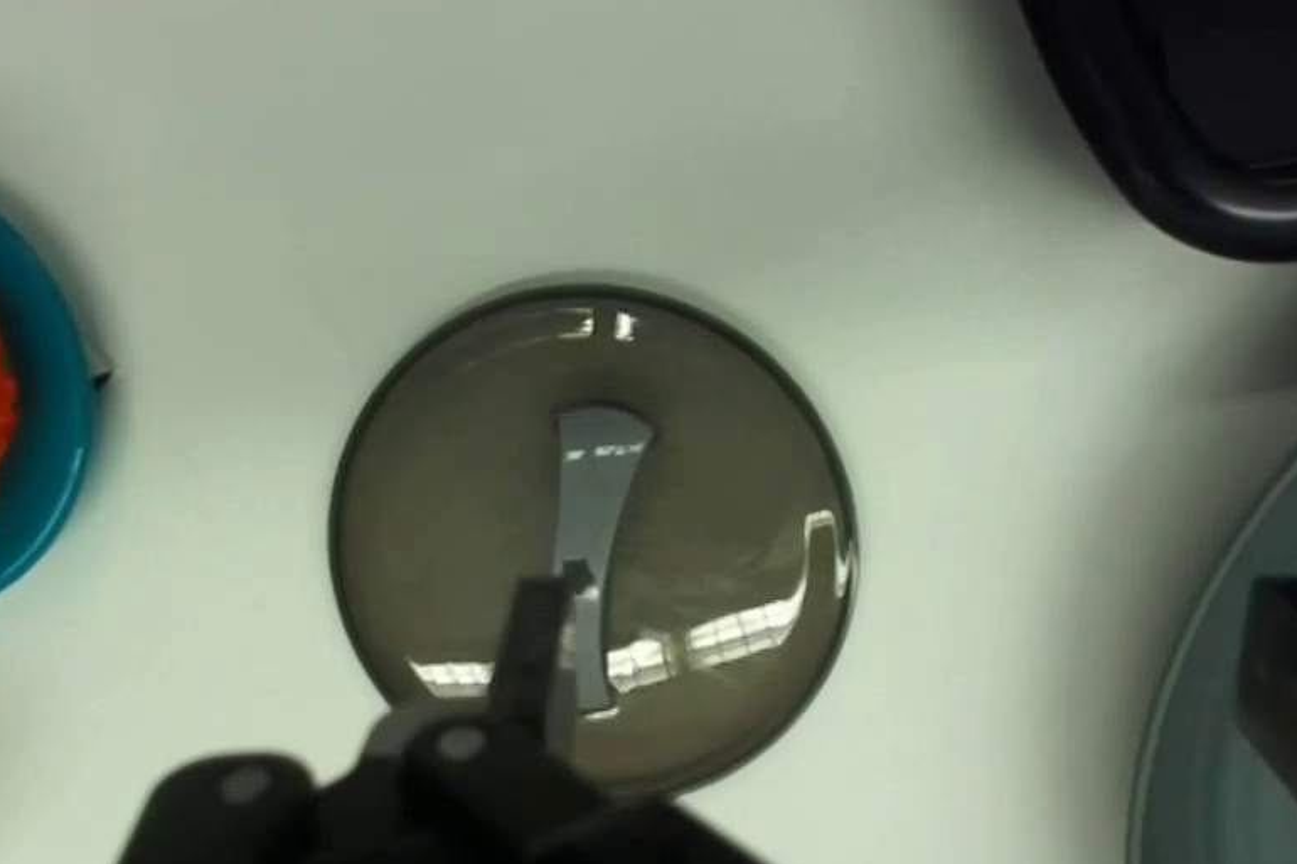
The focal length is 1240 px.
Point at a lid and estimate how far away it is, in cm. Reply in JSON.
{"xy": [585, 442], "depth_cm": 25.5}
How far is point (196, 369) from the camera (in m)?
0.266
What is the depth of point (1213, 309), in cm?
24.6
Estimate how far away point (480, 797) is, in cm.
10.7
